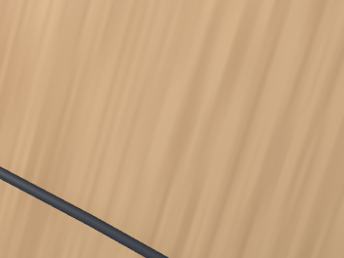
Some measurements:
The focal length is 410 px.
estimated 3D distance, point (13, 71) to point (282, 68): 8 cm
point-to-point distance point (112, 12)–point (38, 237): 7 cm
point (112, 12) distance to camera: 12 cm
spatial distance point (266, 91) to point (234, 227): 4 cm
